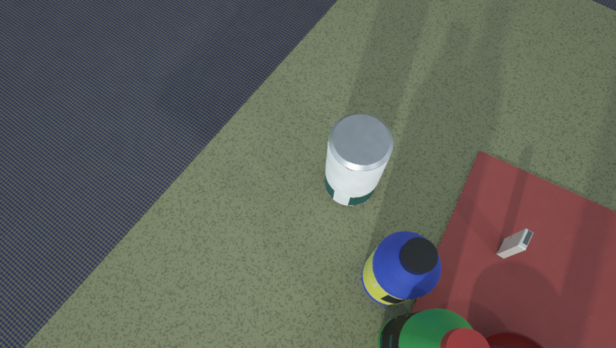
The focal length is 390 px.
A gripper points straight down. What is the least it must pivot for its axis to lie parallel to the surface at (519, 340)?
17 deg
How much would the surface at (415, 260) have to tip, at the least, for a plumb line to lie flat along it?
90 deg
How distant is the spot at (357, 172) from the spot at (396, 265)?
10 centimeters
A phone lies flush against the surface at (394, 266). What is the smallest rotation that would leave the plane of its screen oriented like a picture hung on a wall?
32 deg
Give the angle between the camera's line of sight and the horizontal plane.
68 deg
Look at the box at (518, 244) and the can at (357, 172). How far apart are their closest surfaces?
16 centimeters
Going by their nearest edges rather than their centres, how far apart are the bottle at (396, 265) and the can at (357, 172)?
6 centimeters
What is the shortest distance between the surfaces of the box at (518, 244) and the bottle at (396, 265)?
10 centimeters
